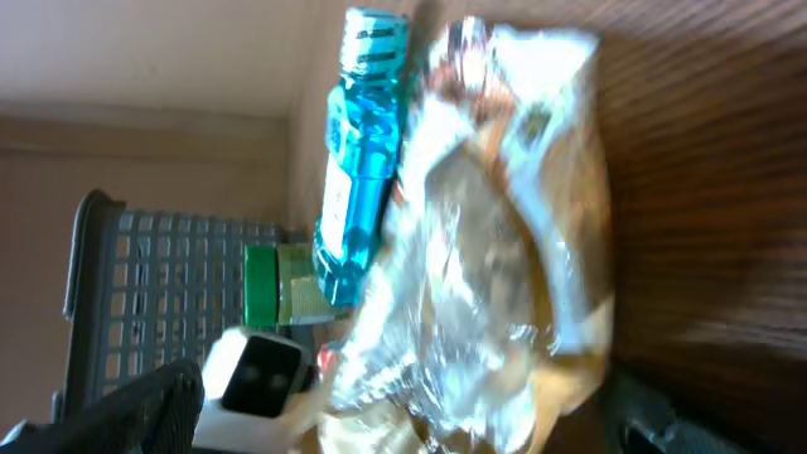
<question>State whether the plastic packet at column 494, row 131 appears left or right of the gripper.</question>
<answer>right</answer>
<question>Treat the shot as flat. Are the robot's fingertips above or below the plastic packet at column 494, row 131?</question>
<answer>below</answer>
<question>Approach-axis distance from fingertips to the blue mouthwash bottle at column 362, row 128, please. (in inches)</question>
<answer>5.3 inches</answer>
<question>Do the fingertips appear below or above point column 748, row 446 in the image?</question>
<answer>above</answer>
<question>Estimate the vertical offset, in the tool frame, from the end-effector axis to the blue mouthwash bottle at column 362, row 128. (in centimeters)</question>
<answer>3.0 centimeters up</answer>
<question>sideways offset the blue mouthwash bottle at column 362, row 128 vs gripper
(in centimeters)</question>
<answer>2.0 centimeters to the left</answer>
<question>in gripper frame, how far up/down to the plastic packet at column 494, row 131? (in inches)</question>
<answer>1.9 inches up</answer>
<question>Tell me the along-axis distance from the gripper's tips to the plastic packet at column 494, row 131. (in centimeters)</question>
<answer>3.6 centimeters</answer>
